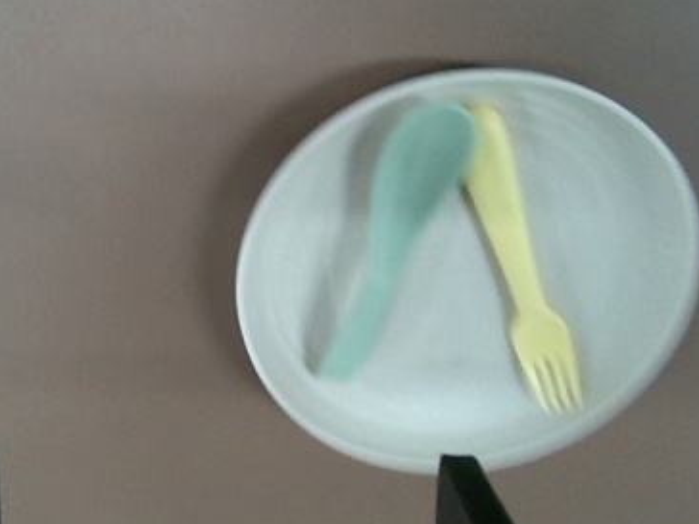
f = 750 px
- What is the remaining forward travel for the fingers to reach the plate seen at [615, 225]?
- Approx. 17.2 centimetres.
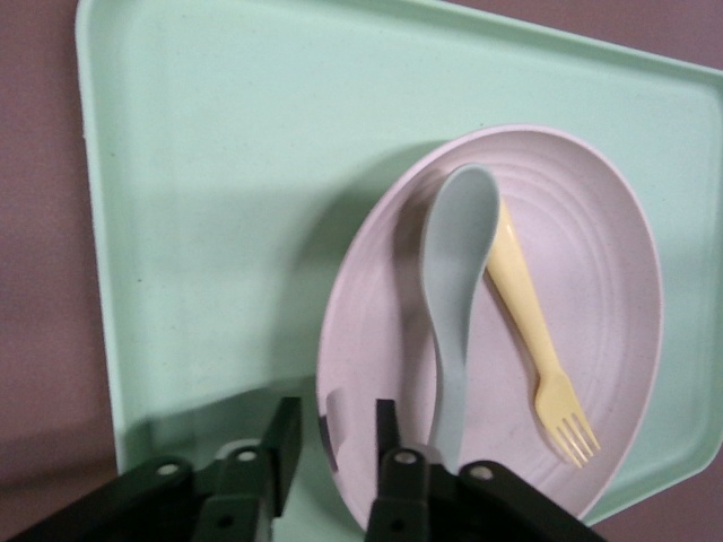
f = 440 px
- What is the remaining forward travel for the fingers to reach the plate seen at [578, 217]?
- Approx. 5.8 centimetres.
